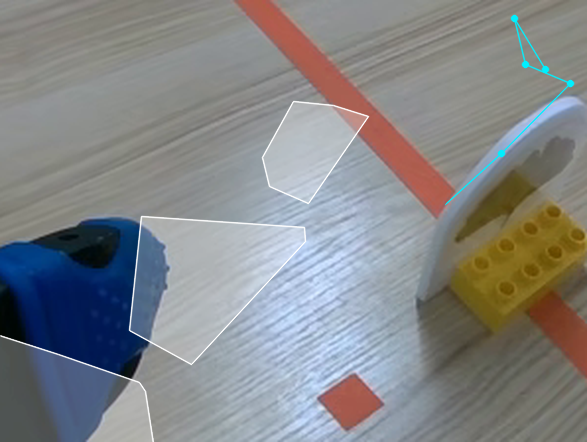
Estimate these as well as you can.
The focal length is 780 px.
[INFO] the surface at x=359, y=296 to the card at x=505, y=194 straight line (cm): 8
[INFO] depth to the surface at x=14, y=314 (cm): 9
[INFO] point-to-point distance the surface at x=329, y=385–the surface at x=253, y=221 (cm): 9
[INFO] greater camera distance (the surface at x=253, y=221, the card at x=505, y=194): surface at x=253, y=221
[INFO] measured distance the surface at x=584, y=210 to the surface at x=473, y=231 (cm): 9
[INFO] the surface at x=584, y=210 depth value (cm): 38
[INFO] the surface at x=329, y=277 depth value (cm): 36
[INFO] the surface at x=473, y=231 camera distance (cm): 33
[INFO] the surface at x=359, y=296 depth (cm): 35
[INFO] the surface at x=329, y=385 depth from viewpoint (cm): 33
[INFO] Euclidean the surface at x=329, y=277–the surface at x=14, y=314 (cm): 27
